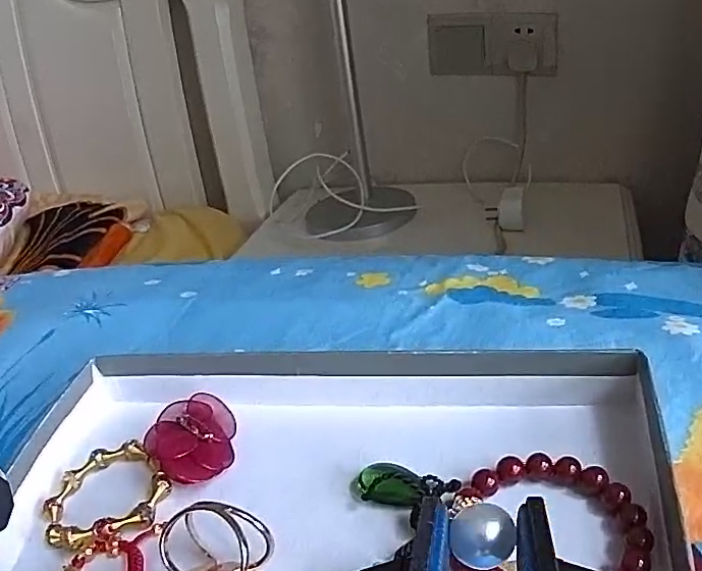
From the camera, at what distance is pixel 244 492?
0.265 metres

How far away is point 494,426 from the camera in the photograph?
0.884 ft

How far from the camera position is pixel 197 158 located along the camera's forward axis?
98.8 centimetres

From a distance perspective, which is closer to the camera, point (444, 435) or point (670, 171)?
point (444, 435)

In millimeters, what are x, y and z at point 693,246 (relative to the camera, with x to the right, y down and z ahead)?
(335, -47, 558)

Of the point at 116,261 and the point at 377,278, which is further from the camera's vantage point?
the point at 116,261

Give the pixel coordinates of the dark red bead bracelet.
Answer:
(607, 499)

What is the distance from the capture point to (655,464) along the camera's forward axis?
0.213 metres

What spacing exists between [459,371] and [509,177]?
0.652 metres

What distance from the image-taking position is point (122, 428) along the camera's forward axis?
0.318m

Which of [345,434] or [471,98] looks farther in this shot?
[471,98]

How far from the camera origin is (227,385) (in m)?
0.314

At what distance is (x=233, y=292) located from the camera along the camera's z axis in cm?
41.3

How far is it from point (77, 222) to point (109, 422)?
67.4 centimetres

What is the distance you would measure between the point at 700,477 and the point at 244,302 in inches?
11.16

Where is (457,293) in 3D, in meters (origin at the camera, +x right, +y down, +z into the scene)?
(0.063, 0.004, 0.366)

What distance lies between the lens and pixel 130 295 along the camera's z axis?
43.7cm

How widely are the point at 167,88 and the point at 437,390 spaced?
0.804 meters
